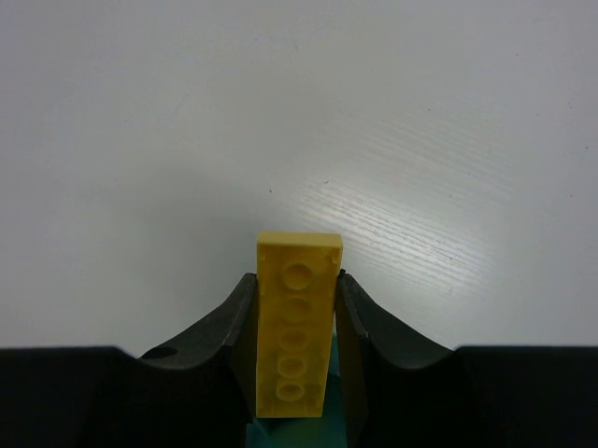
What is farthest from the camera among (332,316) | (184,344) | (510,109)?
(510,109)

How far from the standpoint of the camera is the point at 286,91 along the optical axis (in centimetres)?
26.9

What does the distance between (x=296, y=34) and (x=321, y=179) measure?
110mm

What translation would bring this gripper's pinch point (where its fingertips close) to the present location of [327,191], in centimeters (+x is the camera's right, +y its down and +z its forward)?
(1.8, -4.8, 11.6)

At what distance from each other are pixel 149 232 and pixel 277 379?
166 mm

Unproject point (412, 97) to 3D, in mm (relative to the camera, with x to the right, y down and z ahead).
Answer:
(77, -95, 263)

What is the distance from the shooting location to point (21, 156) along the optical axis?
279mm

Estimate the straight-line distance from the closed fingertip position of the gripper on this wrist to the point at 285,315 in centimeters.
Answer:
1.4

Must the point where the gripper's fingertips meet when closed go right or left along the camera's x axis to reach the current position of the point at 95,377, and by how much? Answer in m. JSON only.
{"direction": "left", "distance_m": 0.016}

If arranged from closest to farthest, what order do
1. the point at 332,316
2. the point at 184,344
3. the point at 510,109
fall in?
1. the point at 184,344
2. the point at 332,316
3. the point at 510,109

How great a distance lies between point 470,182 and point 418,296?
0.089m

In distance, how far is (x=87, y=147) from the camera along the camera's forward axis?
0.276 metres

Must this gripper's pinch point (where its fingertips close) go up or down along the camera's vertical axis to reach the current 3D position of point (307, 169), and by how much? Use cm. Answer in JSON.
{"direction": "up", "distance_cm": 6.4}

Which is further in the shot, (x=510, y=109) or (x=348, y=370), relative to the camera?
(x=510, y=109)

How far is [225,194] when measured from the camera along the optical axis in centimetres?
26.9

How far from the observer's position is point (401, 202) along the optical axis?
26.2cm

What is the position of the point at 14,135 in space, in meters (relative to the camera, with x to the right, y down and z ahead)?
(-0.224, -0.072, 0.280)

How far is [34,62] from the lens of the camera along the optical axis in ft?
0.919

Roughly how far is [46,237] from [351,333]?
28.0 cm

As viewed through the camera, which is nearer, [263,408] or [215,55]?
[263,408]

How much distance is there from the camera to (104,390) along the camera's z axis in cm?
3.2

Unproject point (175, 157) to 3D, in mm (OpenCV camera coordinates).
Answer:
(-97, -53, 272)

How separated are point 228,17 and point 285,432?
278 mm

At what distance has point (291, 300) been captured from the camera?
0.468 ft

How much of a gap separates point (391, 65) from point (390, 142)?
5.6 centimetres

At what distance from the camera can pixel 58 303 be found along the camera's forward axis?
0.275 m
